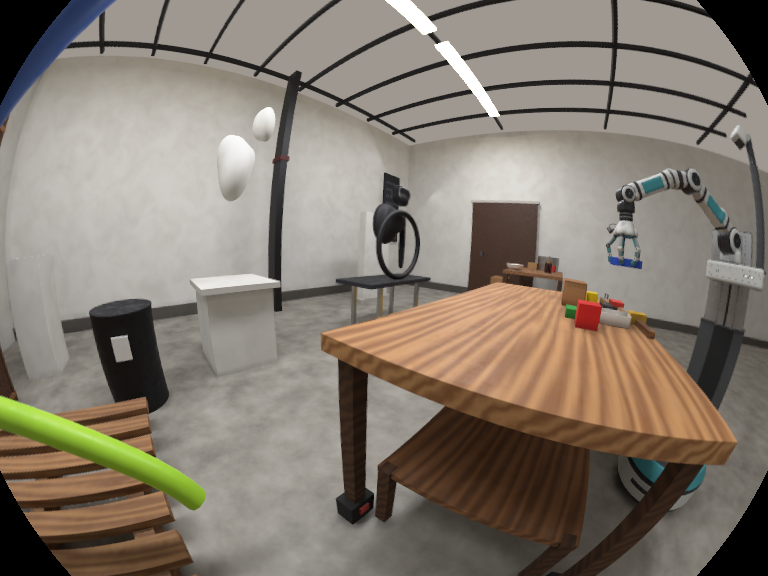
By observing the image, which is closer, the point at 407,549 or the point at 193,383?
the point at 407,549

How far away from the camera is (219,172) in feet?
5.730

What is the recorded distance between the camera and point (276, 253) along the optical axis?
3667mm

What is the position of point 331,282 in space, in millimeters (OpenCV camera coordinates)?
(-1130, -118, 5437)

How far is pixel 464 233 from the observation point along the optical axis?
6.146m

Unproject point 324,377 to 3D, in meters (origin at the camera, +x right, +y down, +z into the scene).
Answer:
(-0.491, 0.738, 1.989)

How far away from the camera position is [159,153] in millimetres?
2351

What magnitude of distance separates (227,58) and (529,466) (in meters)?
5.632

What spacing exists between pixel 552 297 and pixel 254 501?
1.922 meters

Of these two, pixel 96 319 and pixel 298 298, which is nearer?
pixel 96 319

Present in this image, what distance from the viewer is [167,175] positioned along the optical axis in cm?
255.6

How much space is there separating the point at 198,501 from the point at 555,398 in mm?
906

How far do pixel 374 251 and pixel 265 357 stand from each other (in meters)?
3.175

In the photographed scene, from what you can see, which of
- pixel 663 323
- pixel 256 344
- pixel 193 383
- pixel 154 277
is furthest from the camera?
pixel 663 323

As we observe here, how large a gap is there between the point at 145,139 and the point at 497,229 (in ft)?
23.040

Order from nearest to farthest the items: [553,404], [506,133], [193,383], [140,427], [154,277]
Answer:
[553,404] < [140,427] < [193,383] < [154,277] < [506,133]

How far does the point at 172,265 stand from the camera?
2898 mm

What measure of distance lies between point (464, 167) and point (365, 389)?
6.570 meters

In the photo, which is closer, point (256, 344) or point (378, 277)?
point (256, 344)

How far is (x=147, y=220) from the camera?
2.466 m

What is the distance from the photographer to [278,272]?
3.743 meters

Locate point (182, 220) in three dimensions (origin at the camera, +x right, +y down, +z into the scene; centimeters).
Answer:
(-301.5, -101.0, 291.2)

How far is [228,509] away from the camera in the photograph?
2.153 ft
